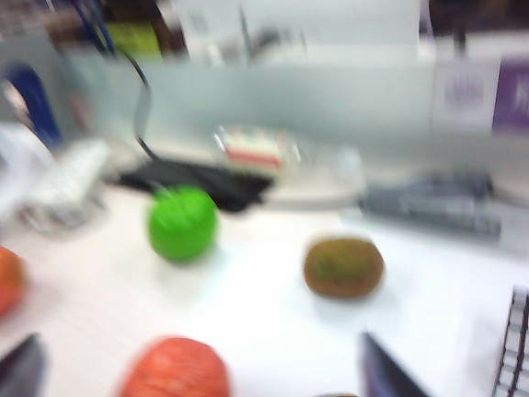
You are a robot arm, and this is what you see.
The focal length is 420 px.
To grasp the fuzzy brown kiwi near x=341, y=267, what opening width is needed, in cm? Somewhere near 6.6 centimeters.
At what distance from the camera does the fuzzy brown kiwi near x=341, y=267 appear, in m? It's 0.350 meters away.
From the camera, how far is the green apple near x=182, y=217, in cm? Maybe 41.9 centimeters.
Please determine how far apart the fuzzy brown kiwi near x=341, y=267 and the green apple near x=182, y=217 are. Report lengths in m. Roughly 0.162 meters.
